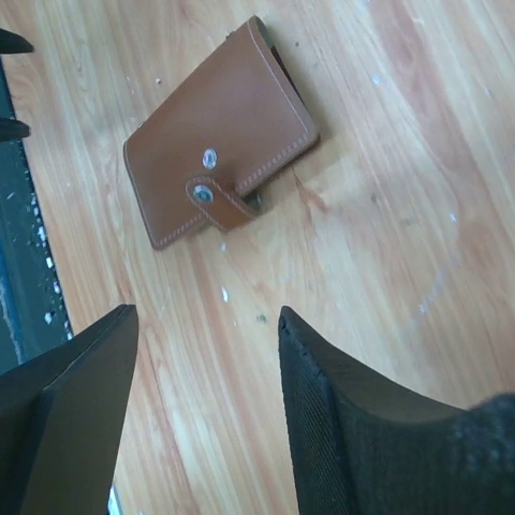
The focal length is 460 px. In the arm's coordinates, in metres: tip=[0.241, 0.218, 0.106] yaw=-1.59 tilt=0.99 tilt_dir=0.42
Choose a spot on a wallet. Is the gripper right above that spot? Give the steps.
Wallet: at (227, 129)
Spot straight below the gripper: (312, 293)
Offset right in the picture ≈ -0.034 m
Offset up in the picture ≈ 0.079 m
Picture right, in the arm's axes = (cos(yaw), sin(yaw)) = (cos(-1.59), sin(-1.59)) = (-0.019, -1.000)
Picture up, in the arm's axes = (-sin(yaw), cos(yaw)) = (1.000, -0.019)
Move = offset right * picture right + offset up * picture up = -0.034 * (-0.019, -1.000) + 0.079 * (1.000, -0.019) = (0.080, 0.032) m
Goal = tip + move = (0.241, 0.218) + (0.080, 0.032) = (0.321, 0.250) m
Distance to move = sqrt(0.080^2 + 0.032^2) = 0.086 m
Lined up (within 0.02 m)? 0.086 >= 0.02, so no
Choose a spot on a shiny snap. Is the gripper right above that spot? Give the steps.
Shiny snap: at (202, 192)
Spot straight below the gripper: (312, 293)
Offset right in the picture ≈ -0.039 m
Offset up in the picture ≈ 0.048 m
Picture right, in the arm's axes = (cos(yaw), sin(yaw)) = (cos(-1.59), sin(-1.59)) = (-0.019, -1.000)
Picture up, in the arm's axes = (-sin(yaw), cos(yaw)) = (1.000, -0.019)
Move = offset right * picture right + offset up * picture up = -0.039 * (-0.019, -1.000) + 0.048 * (1.000, -0.019) = (0.049, 0.038) m
Goal = tip + move = (0.241, 0.218) + (0.049, 0.038) = (0.290, 0.256) m
Distance to move = sqrt(0.049^2 + 0.038^2) = 0.062 m
Lined up (within 0.02 m)? 0.062 >= 0.02, so no
